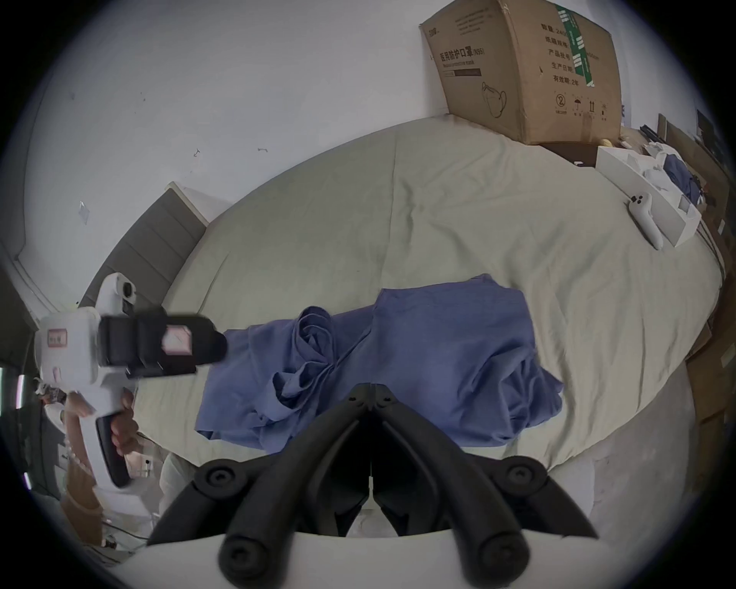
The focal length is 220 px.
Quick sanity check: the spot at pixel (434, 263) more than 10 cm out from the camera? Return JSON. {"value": true}
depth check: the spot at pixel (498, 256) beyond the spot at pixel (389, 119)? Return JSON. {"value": false}
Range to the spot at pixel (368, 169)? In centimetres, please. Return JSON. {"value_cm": 53.7}
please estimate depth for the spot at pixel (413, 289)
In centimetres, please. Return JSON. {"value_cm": 23.3}
